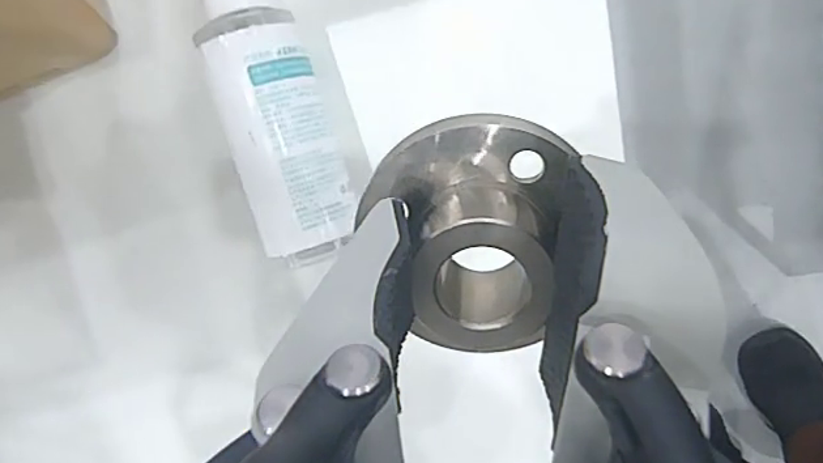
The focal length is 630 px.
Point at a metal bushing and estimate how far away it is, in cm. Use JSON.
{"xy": [477, 179], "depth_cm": 12.6}
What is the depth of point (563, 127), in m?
0.251
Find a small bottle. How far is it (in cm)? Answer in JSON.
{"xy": [290, 160], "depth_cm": 23.4}
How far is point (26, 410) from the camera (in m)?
0.306
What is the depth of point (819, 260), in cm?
85.3
